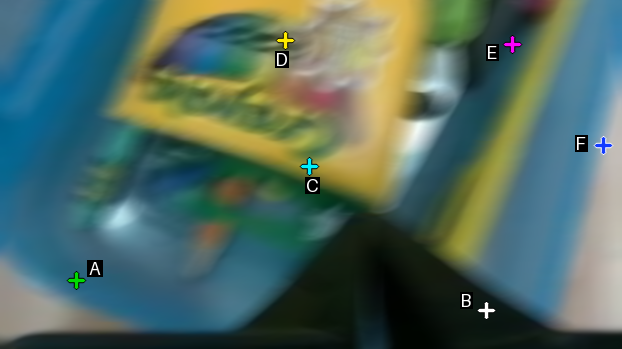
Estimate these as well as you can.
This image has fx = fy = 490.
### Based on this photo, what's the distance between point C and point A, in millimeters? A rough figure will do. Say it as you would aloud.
eighty-three millimetres

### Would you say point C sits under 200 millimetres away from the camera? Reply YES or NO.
YES

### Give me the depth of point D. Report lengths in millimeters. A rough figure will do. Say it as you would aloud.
one hundred thirteen millimetres

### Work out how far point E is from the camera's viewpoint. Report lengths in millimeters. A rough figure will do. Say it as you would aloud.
one hundred seventy-one millimetres

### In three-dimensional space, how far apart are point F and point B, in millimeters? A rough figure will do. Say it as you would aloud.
one hundred fifty millimetres

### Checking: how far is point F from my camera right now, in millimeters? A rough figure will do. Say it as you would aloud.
one hundred eighty-two millimetres

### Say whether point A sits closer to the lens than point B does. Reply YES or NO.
NO

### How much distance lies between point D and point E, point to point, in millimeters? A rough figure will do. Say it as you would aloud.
ninety-eight millimetres

